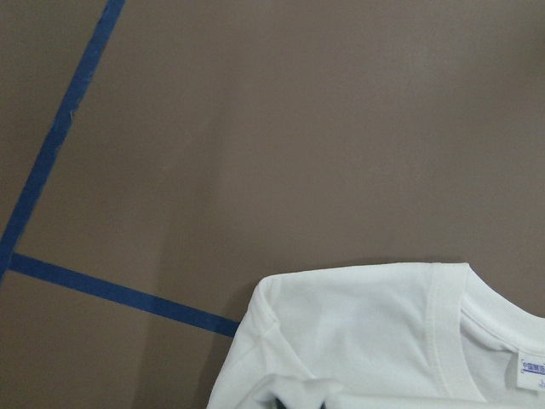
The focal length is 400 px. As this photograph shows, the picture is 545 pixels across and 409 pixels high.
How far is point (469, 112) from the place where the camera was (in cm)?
29.4

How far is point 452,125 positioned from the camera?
0.29 meters

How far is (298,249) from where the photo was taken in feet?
0.84

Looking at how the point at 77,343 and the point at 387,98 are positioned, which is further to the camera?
the point at 387,98

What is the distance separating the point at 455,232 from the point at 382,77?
0.400 feet

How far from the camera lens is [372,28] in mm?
284

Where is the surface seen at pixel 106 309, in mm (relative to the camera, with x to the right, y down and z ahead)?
(-96, 60, 230)

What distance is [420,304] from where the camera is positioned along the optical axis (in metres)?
0.26

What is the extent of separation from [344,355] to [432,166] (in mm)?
145

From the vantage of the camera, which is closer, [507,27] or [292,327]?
[292,327]

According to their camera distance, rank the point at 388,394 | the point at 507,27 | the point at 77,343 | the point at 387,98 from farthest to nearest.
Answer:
the point at 507,27 > the point at 387,98 > the point at 388,394 > the point at 77,343

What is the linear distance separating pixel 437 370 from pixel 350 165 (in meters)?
0.15

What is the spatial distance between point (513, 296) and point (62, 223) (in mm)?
308

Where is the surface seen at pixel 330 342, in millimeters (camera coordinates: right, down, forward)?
(36, 86, 249)

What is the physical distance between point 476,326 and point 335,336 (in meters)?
0.10

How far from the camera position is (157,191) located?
0.793ft

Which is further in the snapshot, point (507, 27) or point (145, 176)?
point (507, 27)

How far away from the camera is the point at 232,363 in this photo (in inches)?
9.03

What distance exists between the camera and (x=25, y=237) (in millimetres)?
224

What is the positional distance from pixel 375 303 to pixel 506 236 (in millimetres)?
120

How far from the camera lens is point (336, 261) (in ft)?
0.86

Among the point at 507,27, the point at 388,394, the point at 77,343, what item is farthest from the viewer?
the point at 507,27

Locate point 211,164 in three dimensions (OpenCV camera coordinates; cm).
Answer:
(-3.9, -2.7, 25.0)
